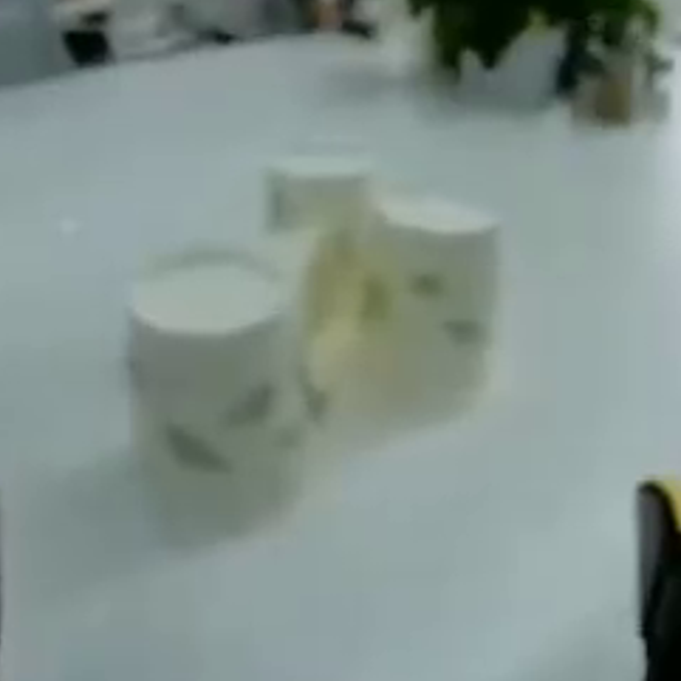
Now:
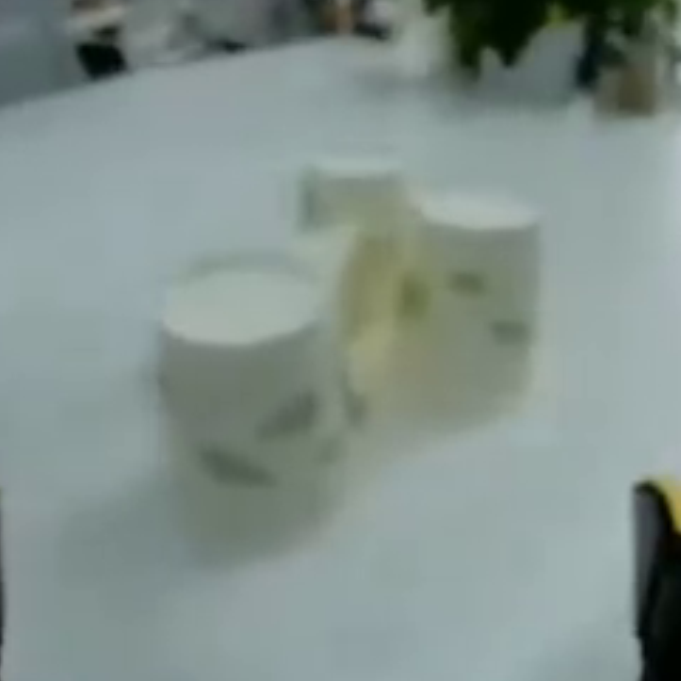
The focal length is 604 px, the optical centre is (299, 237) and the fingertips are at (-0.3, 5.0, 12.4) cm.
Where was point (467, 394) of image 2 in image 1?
[425, 391]
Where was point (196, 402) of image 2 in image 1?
[164, 389]
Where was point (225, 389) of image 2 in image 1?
[192, 377]
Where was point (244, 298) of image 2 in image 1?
[211, 291]
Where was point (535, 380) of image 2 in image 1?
[490, 381]
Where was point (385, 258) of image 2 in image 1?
[351, 258]
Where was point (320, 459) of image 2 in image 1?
[280, 444]
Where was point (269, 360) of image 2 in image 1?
[233, 351]
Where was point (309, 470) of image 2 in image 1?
[269, 455]
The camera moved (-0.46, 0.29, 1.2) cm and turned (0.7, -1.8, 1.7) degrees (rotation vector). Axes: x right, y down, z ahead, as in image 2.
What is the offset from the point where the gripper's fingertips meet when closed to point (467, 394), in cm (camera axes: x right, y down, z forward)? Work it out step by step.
Same point in image 1: (425, 391)
Lens distortion: too large to triangulate
Depth ≈ 23.6 cm
Right of the camera ≈ 6.9 cm
Down from the camera ≈ 6.5 cm
From the fingertips = (right, down, depth) − fingertips = (6.9, 6.5, 23.6) − (-0.3, 5.0, 12.4) = (7.2, 1.5, 11.2) cm
Would closing now pinch that exact spot? no
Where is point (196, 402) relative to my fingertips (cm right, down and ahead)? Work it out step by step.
Same point in image 1: (164, 389)
Lens distortion: small
Corrected for the turn = (164, 389) rotated by (-0.7, 1.8, -1.7) degrees = (188, 400)
Parallax in x = 188 − 196 = -8 px, too small to triangulate
Depth ≈ 16.4 cm
Right of the camera ≈ -2.9 cm
Down from the camera ≈ 4.7 cm
From the fingertips = (right, down, depth) − fingertips = (-2.9, 4.7, 16.4) − (-0.3, 5.0, 12.4) = (-2.6, -0.3, 4.0) cm
Would closing now pinch that exact spot? no
